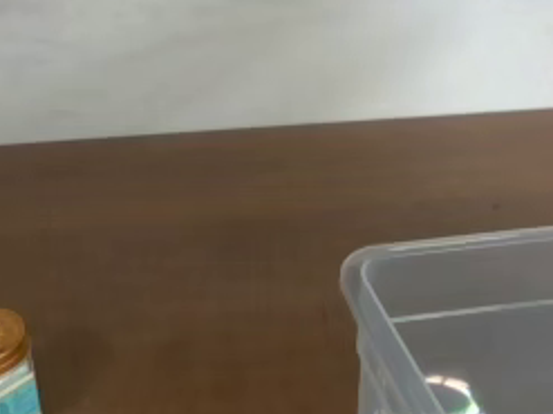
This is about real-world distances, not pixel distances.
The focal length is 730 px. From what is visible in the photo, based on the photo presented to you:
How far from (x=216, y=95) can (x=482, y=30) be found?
0.232m

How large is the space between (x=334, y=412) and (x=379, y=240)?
161 mm

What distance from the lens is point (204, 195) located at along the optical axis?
1.722ft

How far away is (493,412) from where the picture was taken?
0.330 meters

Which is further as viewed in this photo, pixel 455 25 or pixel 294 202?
pixel 455 25

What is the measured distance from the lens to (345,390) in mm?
355

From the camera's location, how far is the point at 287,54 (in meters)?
0.616

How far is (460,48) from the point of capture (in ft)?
2.121

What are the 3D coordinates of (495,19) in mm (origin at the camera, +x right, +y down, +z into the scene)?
(181, -157, 640)

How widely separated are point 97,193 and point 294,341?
8.38 inches

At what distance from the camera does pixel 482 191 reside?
544 mm

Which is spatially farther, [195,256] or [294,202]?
[294,202]

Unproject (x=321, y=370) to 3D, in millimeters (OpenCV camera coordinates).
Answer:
(21, 82, 367)

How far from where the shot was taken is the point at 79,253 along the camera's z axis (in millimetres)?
452

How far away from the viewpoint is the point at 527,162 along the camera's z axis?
0.588m

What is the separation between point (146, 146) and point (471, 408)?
0.361m

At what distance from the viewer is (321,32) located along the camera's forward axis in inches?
24.15

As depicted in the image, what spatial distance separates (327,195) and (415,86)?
17.8cm

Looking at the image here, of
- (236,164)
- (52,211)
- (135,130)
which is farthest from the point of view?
(135,130)

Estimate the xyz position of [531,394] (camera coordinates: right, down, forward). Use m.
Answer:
(0.109, 0.082, 0.329)

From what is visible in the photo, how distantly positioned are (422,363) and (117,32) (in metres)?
0.388

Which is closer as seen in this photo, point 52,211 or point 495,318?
point 495,318

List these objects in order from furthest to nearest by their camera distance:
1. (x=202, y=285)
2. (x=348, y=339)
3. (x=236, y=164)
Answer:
(x=236, y=164) → (x=202, y=285) → (x=348, y=339)
